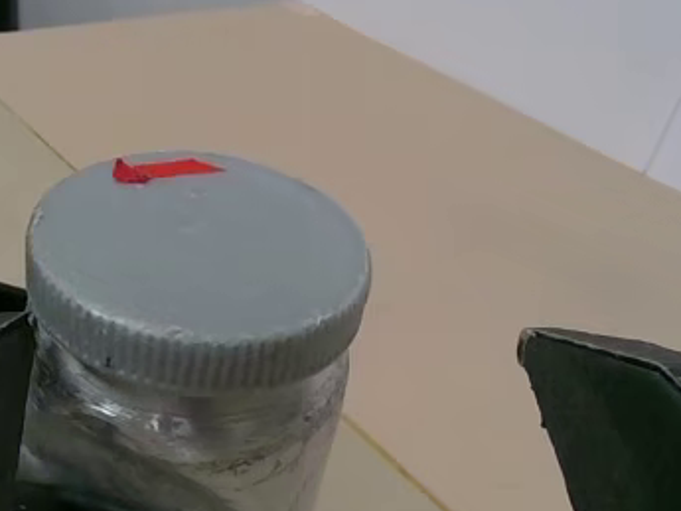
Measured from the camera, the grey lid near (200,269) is 4.0 in away.
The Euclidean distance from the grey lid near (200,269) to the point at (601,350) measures 1.9 in.
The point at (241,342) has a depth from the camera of 3.6 in.
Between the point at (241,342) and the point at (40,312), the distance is 1.2 in.
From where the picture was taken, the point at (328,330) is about 3.9 in away.
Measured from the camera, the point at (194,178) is 4.8 in away.
